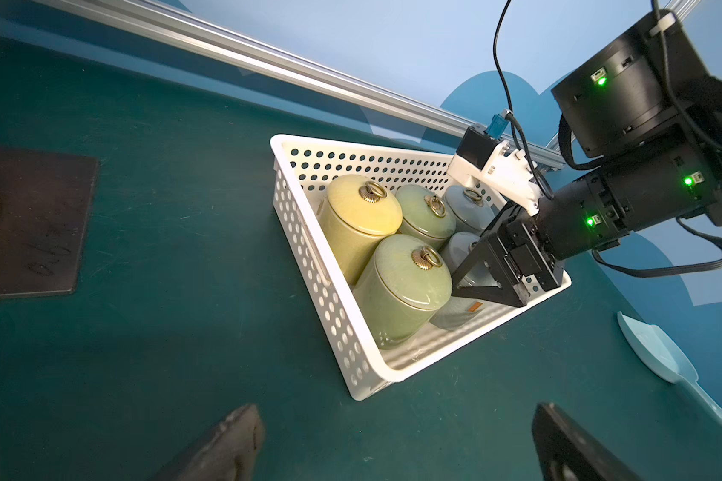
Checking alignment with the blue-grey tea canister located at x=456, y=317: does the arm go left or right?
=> Right, I think.
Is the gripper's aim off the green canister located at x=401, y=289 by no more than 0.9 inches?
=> no
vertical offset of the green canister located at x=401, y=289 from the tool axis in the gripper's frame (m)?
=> For the arm to point straight at the green canister located at x=401, y=289, its up/down shift in the tool frame is 0.05 metres down.
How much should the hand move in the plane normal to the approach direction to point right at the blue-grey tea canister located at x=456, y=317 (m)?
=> Move 0.06 metres to the right and 0.12 metres down.
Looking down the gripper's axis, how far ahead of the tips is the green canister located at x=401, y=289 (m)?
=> It's 0.13 metres.
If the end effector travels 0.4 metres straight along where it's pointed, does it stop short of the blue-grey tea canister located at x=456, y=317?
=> no
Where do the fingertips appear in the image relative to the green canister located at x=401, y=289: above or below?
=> The fingertips appear below the green canister located at x=401, y=289 in the image.
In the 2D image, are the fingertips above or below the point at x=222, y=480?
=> The fingertips appear above the point at x=222, y=480 in the 2D image.
